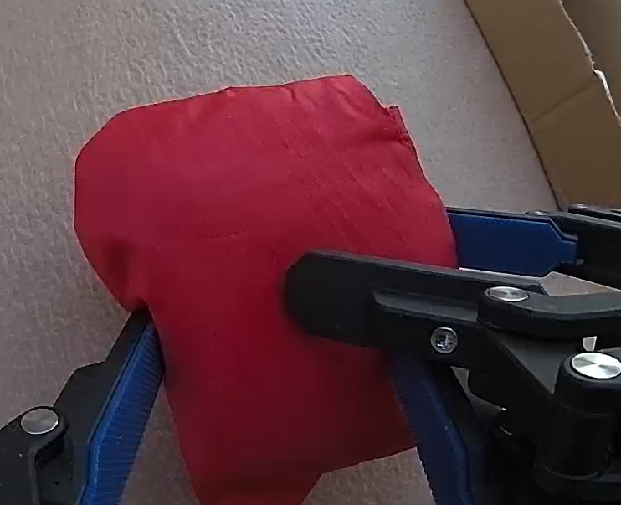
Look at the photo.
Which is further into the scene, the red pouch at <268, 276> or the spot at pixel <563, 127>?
the spot at pixel <563, 127>

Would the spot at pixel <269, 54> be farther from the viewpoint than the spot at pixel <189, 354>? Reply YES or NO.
YES

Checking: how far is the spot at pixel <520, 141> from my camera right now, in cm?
29.0 centimeters

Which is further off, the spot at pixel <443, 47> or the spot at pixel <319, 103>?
the spot at pixel <443, 47>

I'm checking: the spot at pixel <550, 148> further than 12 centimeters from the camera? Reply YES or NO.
YES

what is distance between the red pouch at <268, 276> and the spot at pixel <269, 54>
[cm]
13.2 centimeters

